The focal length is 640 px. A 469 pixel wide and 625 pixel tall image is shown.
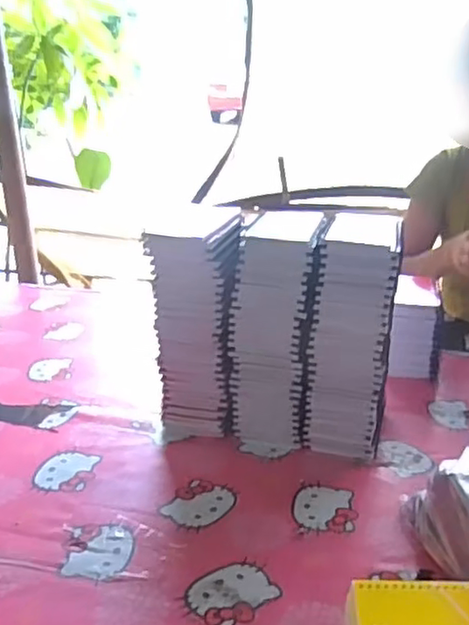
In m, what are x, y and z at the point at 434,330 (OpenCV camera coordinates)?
(0.312, 0.029, 0.973)

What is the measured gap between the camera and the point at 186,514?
718 millimetres

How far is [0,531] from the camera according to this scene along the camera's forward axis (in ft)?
2.306

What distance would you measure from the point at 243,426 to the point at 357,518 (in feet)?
0.672

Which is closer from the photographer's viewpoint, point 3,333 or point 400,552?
point 400,552

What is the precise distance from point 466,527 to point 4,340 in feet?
2.881

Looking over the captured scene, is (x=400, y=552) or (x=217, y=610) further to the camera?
(x=400, y=552)

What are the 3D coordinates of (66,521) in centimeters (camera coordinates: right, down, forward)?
(-18.6, 23.2, 71.3)

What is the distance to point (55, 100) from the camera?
2592 mm

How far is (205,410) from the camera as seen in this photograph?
33.69 inches

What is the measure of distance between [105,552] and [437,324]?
0.588 metres

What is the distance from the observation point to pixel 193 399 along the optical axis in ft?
2.805

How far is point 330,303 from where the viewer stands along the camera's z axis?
75.2 cm

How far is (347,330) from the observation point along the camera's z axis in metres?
0.757

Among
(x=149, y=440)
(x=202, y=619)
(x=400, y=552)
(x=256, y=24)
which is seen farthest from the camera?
(x=256, y=24)

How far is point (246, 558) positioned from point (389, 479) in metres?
0.220

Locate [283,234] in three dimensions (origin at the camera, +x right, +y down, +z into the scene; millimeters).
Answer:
(59, -93, 758)

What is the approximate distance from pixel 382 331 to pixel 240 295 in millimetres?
177

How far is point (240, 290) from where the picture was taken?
0.771 metres

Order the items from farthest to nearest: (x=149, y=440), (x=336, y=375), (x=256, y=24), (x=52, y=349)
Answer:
(x=256, y=24) > (x=52, y=349) > (x=149, y=440) > (x=336, y=375)

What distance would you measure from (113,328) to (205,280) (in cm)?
51.5

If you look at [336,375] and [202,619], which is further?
[336,375]

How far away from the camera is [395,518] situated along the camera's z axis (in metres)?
0.703
